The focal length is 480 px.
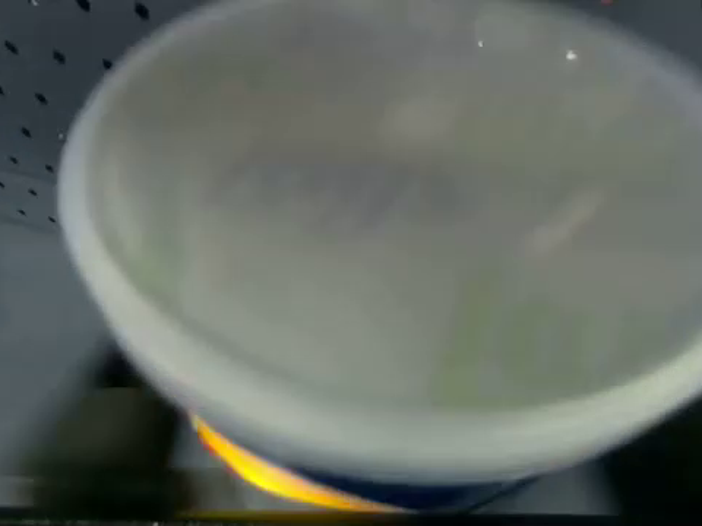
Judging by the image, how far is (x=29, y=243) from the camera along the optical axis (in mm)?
331

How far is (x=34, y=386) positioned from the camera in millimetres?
261

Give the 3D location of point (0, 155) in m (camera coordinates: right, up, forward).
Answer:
(-0.226, 0.069, 0.305)

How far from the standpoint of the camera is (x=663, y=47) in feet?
0.523

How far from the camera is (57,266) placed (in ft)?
1.043

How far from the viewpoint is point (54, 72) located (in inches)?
9.57

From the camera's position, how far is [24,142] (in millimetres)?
289

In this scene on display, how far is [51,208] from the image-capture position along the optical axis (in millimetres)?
324

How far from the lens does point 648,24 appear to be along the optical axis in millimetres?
157

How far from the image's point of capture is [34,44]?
0.772 ft
